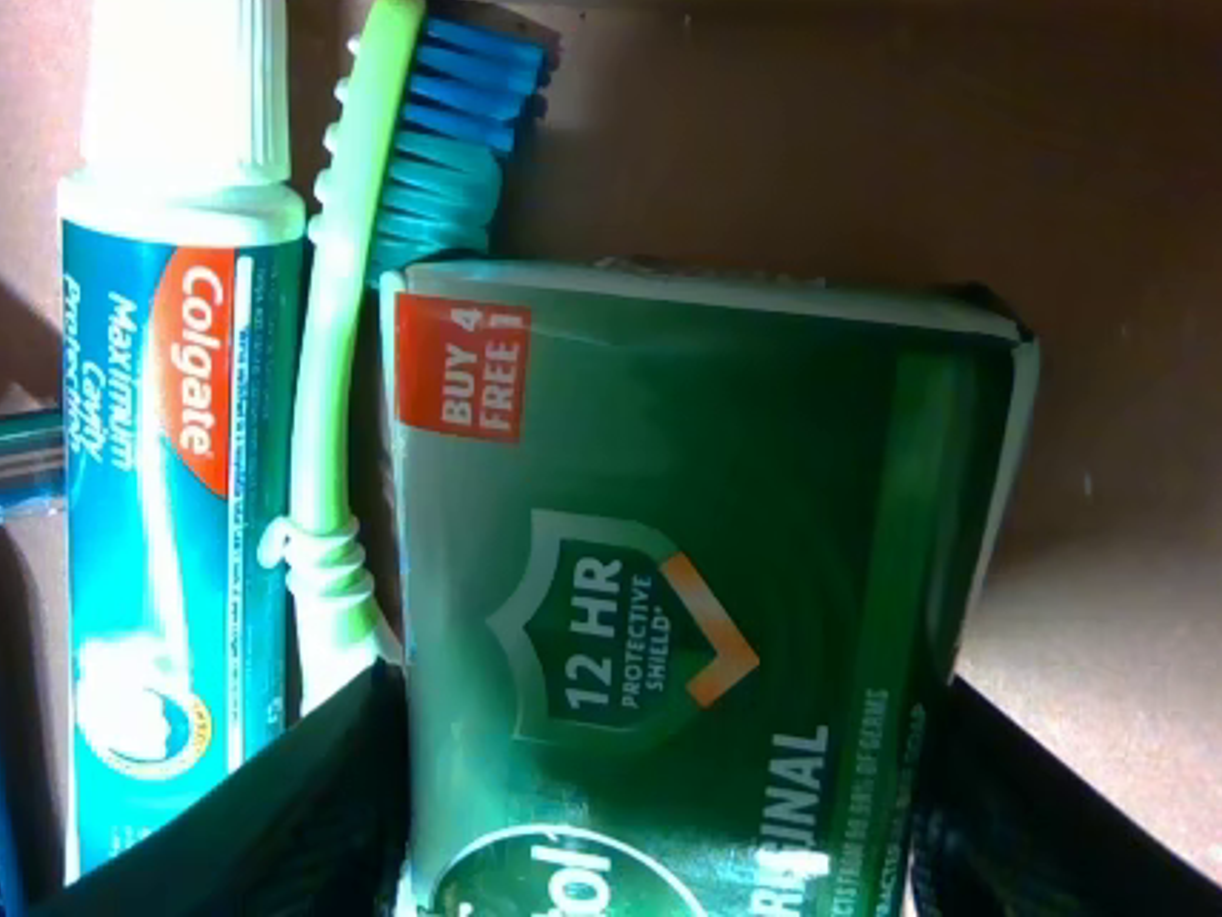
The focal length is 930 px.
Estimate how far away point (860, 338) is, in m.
0.070
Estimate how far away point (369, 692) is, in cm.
8.4
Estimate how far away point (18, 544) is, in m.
0.112
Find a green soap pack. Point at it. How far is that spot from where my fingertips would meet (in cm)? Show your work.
Where the fingertips would meet: at (657, 739), depth ≈ 9.5 cm
Green soap pack: at (703, 455), depth ≈ 7.3 cm
Ahead = object depth − fingertip depth = 7.3 − 9.5 = -2.2 cm
Right of the fingertips ≈ 0.4 cm
Down from the fingertips ≈ -3.0 cm
Total distance = √(ahead² + right² + down²) = √((-2.2)² + 0.4² + (-3.0)²) = 3.7 cm
